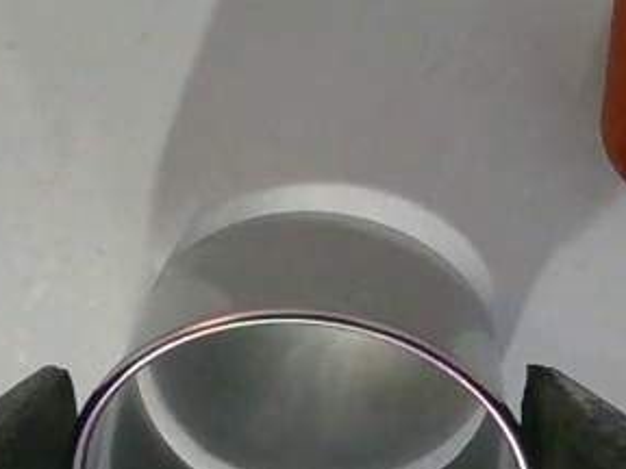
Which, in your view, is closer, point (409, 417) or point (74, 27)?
point (74, 27)

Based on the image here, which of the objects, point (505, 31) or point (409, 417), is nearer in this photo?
point (505, 31)

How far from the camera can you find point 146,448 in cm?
16.3

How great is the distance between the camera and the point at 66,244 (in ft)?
0.535

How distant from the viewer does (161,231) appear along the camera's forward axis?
0.528 feet

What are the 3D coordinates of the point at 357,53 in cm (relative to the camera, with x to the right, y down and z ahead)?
(0.7, -2.8, 14.6)

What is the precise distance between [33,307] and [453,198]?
0.078 meters

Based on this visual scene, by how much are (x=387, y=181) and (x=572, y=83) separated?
0.033 meters

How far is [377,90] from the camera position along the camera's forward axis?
14.9cm

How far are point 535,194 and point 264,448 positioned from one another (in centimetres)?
6.7

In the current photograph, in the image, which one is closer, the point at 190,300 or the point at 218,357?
the point at 190,300

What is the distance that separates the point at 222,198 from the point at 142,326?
2.5cm

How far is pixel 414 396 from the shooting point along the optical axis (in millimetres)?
165

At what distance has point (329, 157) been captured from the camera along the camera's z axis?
15.4cm

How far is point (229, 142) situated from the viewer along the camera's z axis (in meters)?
0.153

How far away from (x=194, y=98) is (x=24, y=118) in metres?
0.028

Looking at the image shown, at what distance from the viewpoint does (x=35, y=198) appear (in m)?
0.159

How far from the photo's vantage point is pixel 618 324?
0.165 meters

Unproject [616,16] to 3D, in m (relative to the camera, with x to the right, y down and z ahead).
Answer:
(0.043, -0.031, 0.134)

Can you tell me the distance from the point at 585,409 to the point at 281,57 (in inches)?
2.73

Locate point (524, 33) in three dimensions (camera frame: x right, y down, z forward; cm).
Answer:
(3.2, -3.0, 14.4)
